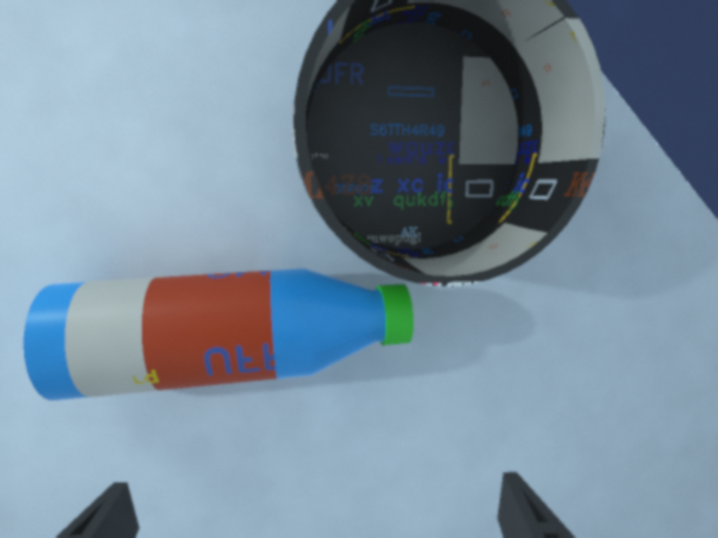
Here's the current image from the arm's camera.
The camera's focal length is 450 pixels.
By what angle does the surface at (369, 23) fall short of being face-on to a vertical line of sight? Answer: 85 degrees
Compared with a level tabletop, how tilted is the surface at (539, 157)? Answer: 86 degrees
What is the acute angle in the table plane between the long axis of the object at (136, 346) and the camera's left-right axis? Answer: 2 degrees
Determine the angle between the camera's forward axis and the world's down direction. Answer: 14 degrees
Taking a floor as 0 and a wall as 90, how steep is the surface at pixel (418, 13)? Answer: 84 degrees
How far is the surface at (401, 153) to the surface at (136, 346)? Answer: 15 centimeters
